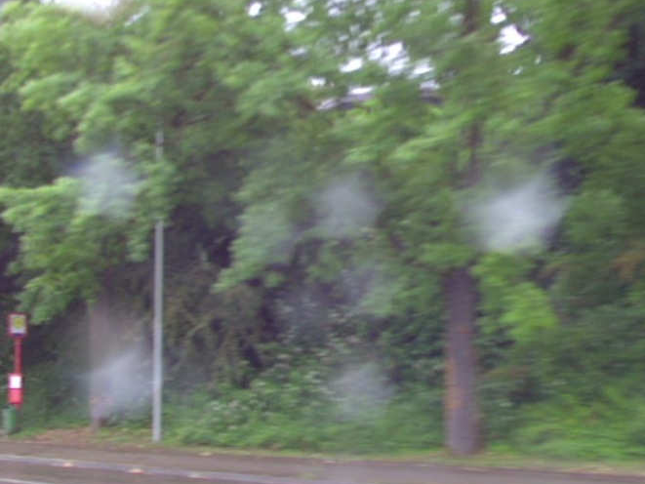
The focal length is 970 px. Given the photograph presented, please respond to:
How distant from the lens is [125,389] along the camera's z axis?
2913cm

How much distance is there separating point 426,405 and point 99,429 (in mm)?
8992

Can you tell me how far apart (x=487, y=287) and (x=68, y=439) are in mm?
12788

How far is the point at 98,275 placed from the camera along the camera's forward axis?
24568 millimetres

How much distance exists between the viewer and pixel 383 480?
48.5ft

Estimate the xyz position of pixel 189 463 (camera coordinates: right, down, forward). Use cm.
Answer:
(-262, 422, 1891)

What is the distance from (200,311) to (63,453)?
512 centimetres

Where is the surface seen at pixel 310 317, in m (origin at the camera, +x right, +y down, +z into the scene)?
(-0.30, 1.97, 25.78)

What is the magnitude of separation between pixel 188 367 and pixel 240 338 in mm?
1546

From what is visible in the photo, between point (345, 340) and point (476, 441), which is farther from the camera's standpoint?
point (345, 340)

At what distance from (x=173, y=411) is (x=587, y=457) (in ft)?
36.9

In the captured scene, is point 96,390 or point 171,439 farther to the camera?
point 96,390

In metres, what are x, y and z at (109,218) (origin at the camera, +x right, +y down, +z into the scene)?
(-3.24, -0.33, 15.15)

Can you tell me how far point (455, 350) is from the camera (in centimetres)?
2124

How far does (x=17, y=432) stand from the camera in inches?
1011

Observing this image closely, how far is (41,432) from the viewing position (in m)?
25.8

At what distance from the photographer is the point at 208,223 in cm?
2466

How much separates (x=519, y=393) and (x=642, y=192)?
447 cm

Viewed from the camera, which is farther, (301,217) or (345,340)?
(345,340)

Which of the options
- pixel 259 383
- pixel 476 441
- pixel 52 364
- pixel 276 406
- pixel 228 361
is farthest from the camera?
pixel 52 364

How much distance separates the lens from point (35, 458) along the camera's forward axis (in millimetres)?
20734

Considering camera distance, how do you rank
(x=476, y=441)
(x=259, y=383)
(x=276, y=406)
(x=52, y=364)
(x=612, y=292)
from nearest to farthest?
(x=476, y=441)
(x=612, y=292)
(x=276, y=406)
(x=259, y=383)
(x=52, y=364)

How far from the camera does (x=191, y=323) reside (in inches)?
953
